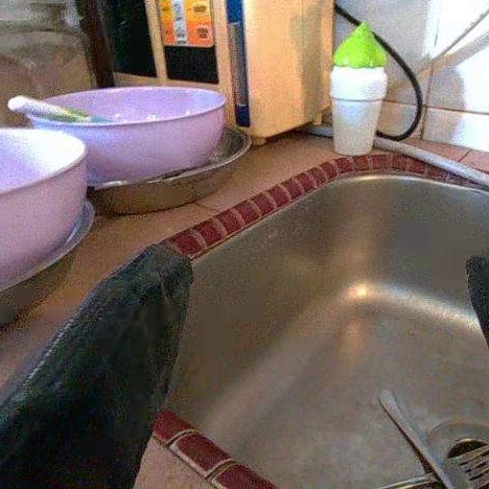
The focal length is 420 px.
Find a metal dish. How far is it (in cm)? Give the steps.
Location: (170, 190)
Edges: (102, 212), (249, 146)
Span in the image = √((249 - 102)² + (212 - 146)²) = 161 px
Actual span ≈ 11.6 cm
Depth = focal length · actual span / span in the image = 420 · 11.6 / 161 = 30.3 cm
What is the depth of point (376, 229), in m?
0.405
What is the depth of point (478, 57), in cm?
40.1
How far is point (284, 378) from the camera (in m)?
0.347
